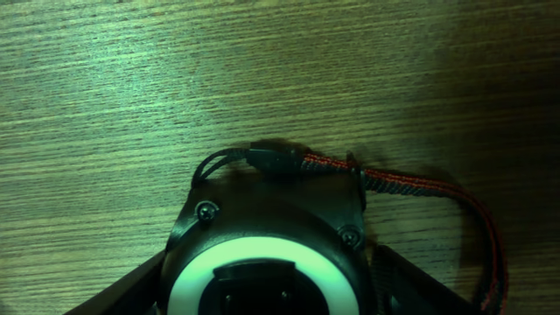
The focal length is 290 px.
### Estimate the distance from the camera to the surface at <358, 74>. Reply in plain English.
9 cm from the camera.

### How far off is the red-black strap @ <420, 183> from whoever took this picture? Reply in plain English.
9 cm from the camera.

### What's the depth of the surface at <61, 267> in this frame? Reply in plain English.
The surface at <61, 267> sits about 10 cm away.

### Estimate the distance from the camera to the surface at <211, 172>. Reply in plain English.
Maybe 9 cm.

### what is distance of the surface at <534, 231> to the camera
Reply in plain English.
It's about 9 cm away.

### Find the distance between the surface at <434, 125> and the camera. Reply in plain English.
Roughly 9 cm.

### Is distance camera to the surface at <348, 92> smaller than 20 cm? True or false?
true

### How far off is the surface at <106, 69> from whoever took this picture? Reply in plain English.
I'd say 9 cm.

